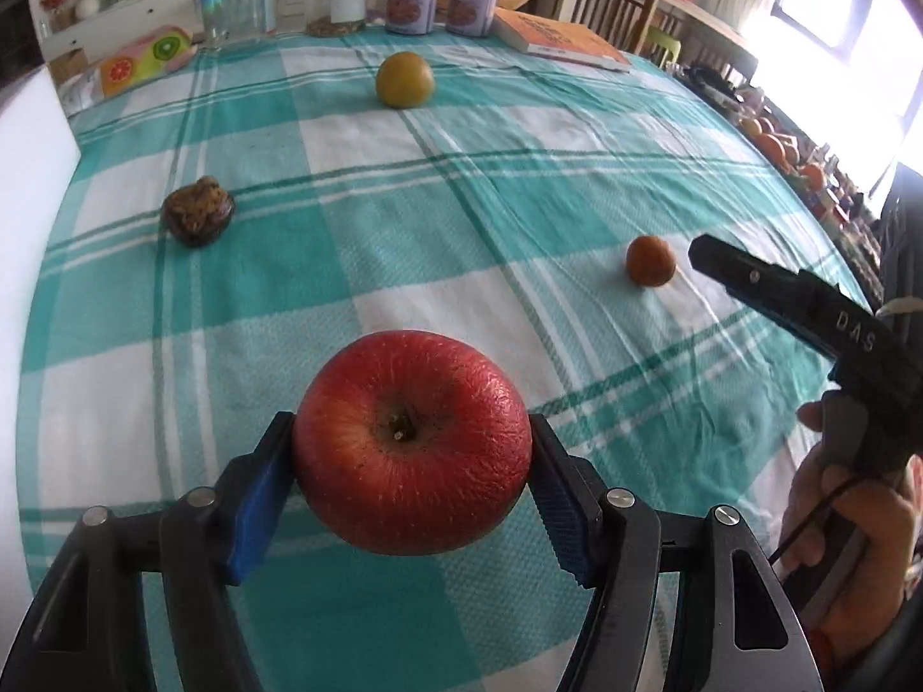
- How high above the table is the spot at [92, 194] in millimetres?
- 0 mm
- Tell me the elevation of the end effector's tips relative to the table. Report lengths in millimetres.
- 23 mm
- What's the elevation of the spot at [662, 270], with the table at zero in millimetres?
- 18 mm
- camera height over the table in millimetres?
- 151 mm
